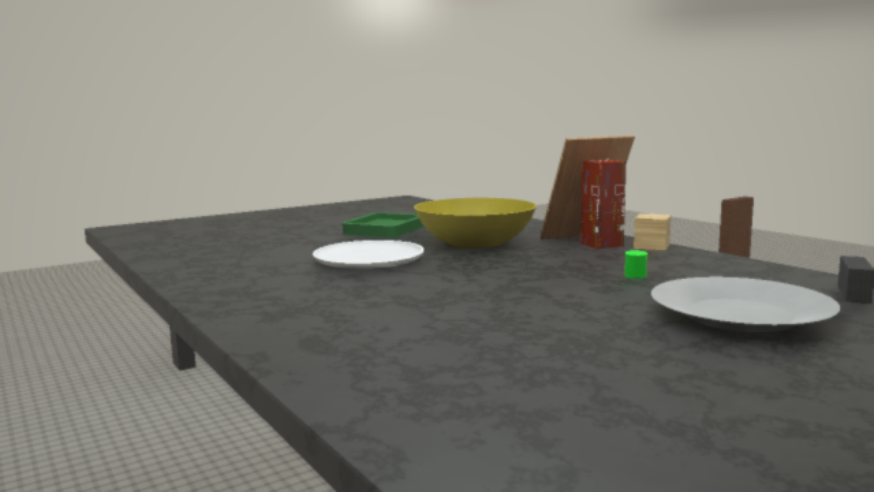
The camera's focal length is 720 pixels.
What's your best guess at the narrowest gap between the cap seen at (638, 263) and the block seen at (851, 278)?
21.2 centimetres
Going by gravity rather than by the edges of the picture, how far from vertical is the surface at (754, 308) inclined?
89 deg
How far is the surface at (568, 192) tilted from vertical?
25 deg
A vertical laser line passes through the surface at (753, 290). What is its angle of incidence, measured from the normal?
23 deg
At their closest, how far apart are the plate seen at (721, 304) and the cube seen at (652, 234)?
23.7 centimetres
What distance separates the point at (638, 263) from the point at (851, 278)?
22.8 centimetres
